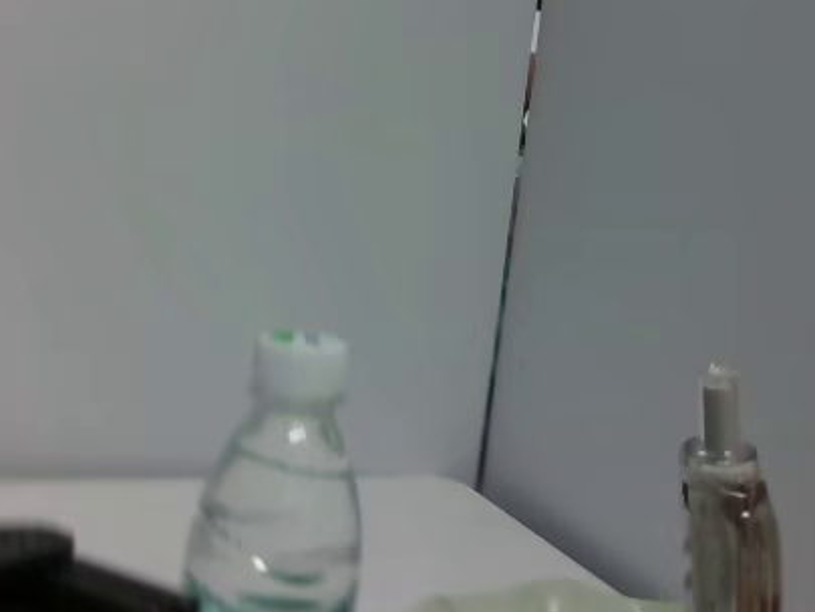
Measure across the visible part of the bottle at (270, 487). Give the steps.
Physical size ≈ 5.0 cm
Edge pixels: (206, 487), (355, 487)
Size in the image = 355 - 206 = 149 px
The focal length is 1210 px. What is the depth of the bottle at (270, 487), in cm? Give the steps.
Distance from the camera = focal length * physical size / size in the image = 1210 * 5.0 / 149 = 40.6 cm
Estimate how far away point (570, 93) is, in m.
0.851
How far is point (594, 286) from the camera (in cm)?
80.3
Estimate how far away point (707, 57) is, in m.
0.714
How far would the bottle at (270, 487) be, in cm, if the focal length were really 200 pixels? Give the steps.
Distance from the camera = focal length * physical size / size in the image = 200 * 5.0 / 149 = 6.7 cm
